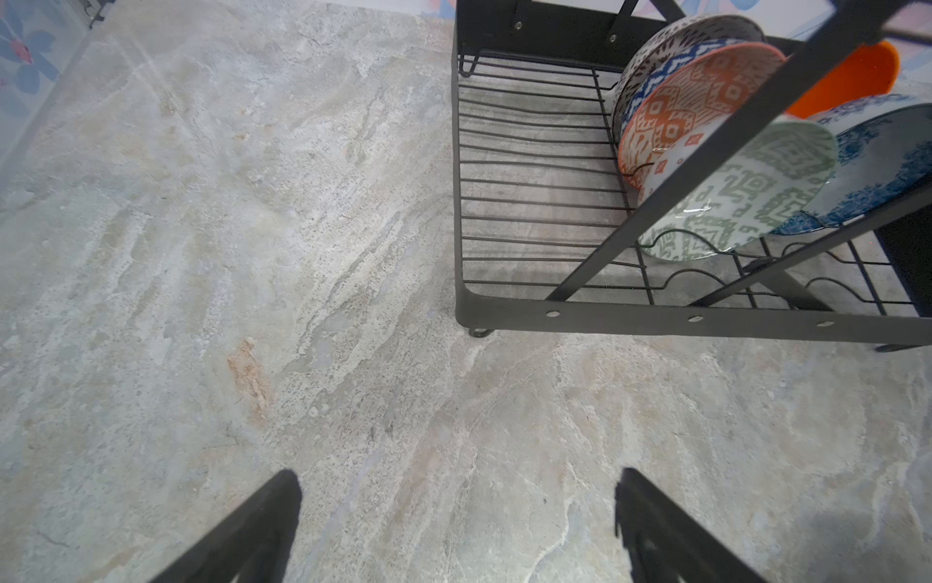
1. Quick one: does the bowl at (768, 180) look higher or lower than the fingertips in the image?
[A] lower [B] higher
B
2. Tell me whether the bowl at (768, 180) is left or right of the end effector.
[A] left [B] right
B
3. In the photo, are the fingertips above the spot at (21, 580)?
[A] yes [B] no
A
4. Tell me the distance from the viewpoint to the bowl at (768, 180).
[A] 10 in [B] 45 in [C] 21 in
A
